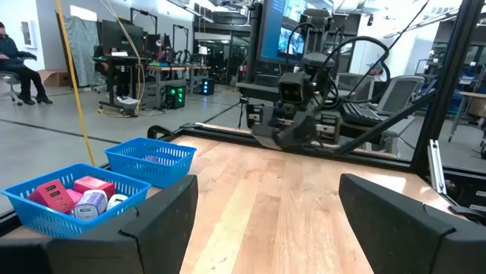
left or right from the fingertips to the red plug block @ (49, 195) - Left
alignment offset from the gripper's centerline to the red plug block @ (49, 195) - 26.1 cm left, 11.7 cm down
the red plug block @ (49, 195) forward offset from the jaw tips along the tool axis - 17.1 cm
